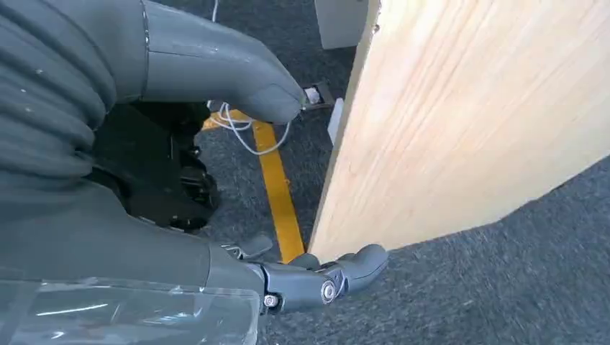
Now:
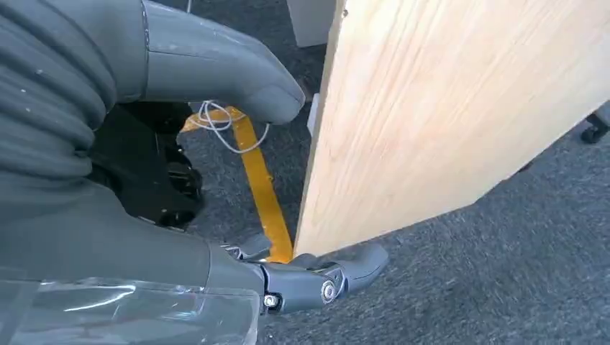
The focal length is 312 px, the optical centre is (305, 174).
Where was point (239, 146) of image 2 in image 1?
[258, 148]
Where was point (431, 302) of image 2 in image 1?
[447, 323]
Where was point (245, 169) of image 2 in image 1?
[262, 171]
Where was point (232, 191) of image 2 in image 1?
[248, 193]
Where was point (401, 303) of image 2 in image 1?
[414, 321]
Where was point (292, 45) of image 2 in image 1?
[317, 47]
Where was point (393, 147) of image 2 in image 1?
[418, 165]
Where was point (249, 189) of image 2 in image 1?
[265, 192]
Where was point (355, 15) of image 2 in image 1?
[389, 29]
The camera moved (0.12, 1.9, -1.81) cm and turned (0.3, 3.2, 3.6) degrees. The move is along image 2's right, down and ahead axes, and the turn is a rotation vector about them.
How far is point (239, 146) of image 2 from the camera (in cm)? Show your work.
In image 1: (258, 148)
Lens distortion: small
With the camera's turn undone = (258, 148) rotated by (-0.3, -3.2, -3.6) degrees = (239, 153)
Parallax in y = 153 - 146 = 7 px, too small to triangulate
Estimated depth ~ 90.3 cm
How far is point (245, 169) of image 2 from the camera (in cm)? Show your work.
In image 1: (262, 171)
Lens distortion: small
With the camera's turn undone = (262, 171) rotated by (-0.3, -3.2, -3.6) degrees = (244, 176)
Parallax in y = 176 - 169 = 7 px, too small to triangulate
Estimated depth ~ 87.3 cm
